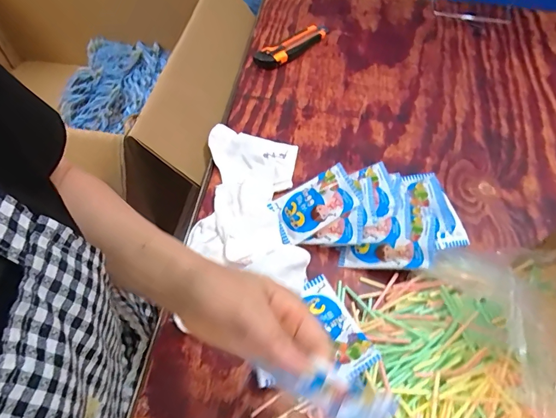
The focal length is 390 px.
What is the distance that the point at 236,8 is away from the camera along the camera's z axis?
0.680 meters

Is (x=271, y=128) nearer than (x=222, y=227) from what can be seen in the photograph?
No

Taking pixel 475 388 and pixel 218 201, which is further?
pixel 218 201

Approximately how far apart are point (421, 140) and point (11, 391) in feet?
1.772

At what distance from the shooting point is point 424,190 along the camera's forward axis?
1.483ft

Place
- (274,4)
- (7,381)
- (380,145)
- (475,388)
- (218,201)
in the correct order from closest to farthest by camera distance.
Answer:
(7,381) → (475,388) → (218,201) → (380,145) → (274,4)

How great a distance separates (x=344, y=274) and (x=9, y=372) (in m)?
0.330

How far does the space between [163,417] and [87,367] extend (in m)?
0.143

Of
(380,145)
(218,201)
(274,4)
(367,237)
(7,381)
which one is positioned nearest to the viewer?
(7,381)

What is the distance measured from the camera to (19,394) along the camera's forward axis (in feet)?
0.658

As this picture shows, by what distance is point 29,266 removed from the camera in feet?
0.711

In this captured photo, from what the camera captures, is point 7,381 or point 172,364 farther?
point 172,364

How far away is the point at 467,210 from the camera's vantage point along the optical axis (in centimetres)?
51.1

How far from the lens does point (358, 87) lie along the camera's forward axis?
2.046 ft

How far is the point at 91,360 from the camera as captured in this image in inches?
10.41

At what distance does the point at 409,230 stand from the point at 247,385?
236mm

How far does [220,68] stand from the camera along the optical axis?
2.004 ft

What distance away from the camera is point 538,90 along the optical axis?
65.1 cm

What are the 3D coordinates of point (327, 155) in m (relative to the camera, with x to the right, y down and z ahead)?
(0.071, -0.076, 0.555)

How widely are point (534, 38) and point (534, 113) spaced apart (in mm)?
203

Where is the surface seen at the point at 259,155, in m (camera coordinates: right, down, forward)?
(-0.025, -0.073, 0.529)

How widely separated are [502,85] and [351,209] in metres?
0.397

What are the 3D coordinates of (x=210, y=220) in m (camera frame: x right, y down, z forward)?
(-0.082, 0.014, 0.471)
